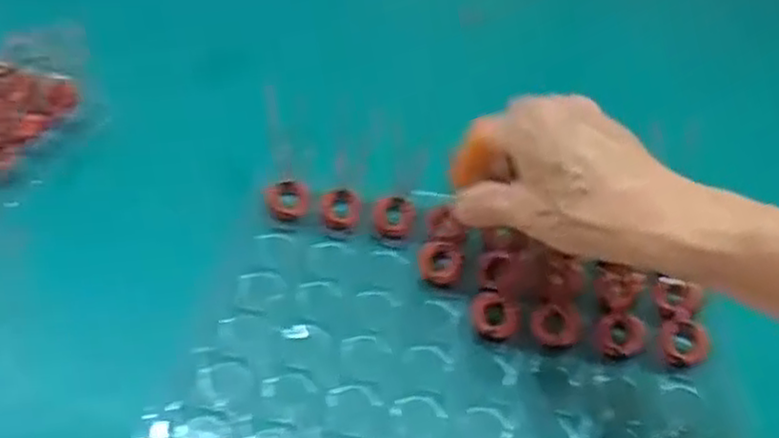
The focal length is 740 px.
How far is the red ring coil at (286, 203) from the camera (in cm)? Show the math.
Edges: (264, 200), (309, 200)
Real size ~ 2.8 cm
Size in the image = 309 - 264 = 45 px
Depth = focal length * real size / size in the image = 740 * 2.8 / 45 = 46.0 cm
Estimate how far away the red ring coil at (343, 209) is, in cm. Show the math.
Edges: (341, 188), (341, 231)
Real size ~ 2.6 cm
Size in the image = 231 - 188 = 43 px
Depth = focal length * real size / size in the image = 740 * 2.6 / 43 = 44.7 cm
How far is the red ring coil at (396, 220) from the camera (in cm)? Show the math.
Edges: (393, 195), (393, 239)
Real size ~ 2.8 cm
Size in the image = 239 - 195 = 44 px
Depth = focal length * real size / size in the image = 740 * 2.8 / 44 = 47.1 cm
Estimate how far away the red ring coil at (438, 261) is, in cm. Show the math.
Edges: (440, 240), (440, 287)
Real size ~ 2.8 cm
Size in the image = 287 - 240 = 47 px
Depth = focal length * real size / size in the image = 740 * 2.8 / 47 = 44.1 cm
